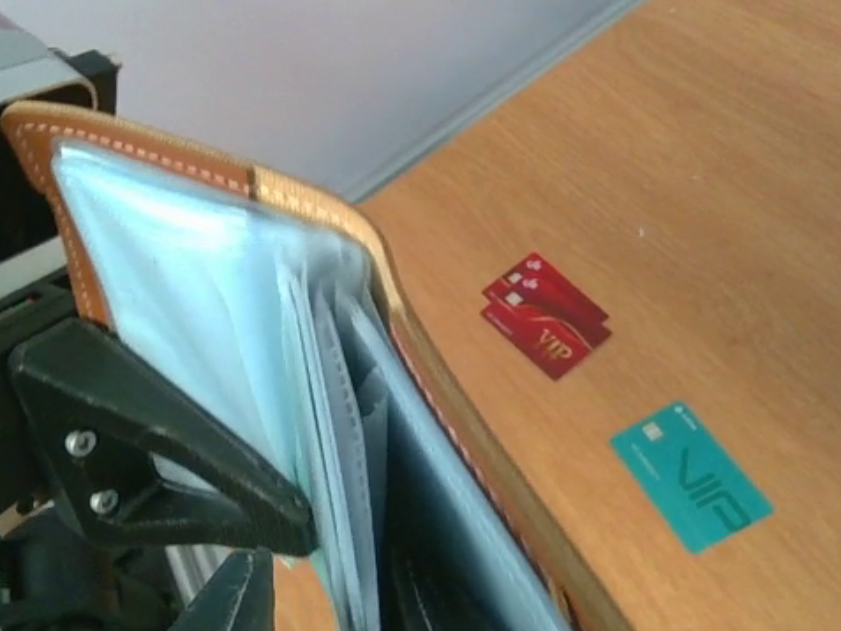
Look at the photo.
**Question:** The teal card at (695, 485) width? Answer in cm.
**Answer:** Around 5.3 cm, I'd say.

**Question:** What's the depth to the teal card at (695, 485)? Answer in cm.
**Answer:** The teal card at (695, 485) sits about 41.8 cm away.

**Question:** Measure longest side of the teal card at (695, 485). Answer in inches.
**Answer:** It comes to about 3.2 in.

